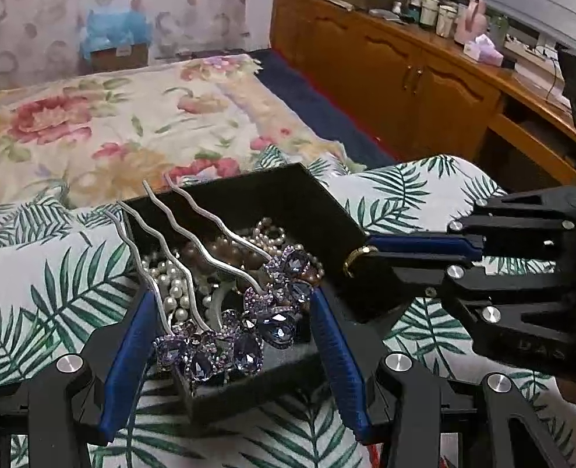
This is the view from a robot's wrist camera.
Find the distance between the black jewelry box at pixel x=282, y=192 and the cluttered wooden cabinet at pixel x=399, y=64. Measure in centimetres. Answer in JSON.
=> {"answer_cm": 139.8}
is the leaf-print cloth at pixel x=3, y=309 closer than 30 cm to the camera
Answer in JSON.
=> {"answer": true}
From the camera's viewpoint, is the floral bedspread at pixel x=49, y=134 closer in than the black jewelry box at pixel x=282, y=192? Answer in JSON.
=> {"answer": false}
